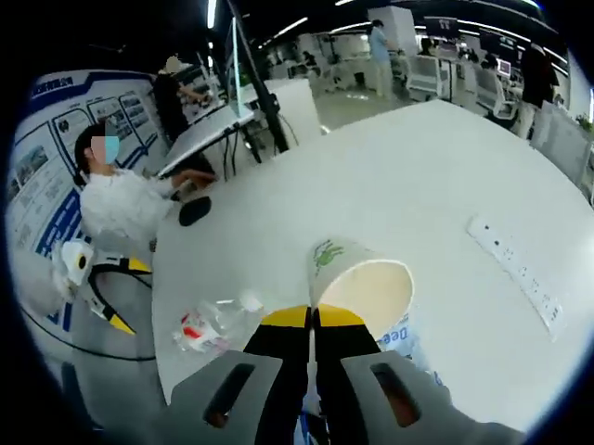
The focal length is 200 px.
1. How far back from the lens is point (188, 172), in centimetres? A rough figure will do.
Around 88 centimetres
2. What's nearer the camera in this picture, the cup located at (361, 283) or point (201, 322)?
The cup located at (361, 283)
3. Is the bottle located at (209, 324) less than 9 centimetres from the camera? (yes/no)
No
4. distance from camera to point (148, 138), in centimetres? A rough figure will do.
Around 262 centimetres
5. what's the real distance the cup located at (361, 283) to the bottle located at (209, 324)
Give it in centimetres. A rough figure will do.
Around 18 centimetres
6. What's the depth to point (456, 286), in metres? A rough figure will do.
Around 0.20 metres
